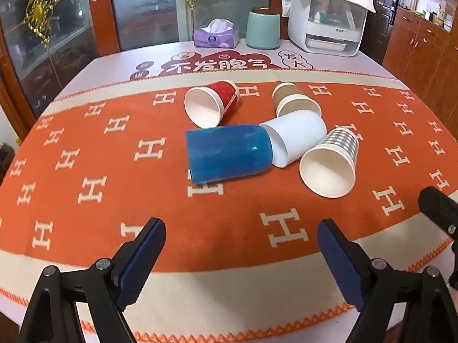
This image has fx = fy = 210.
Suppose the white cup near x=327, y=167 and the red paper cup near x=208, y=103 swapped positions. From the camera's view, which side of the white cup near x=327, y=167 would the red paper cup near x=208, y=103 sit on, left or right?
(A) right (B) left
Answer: (A) right
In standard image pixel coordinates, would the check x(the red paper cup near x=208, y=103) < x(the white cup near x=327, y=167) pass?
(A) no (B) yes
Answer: (B) yes
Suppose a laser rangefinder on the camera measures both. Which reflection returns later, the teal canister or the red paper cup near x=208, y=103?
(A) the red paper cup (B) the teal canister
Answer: (B) the teal canister
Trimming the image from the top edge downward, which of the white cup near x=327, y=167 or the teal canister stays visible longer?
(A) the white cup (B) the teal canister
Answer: (A) the white cup
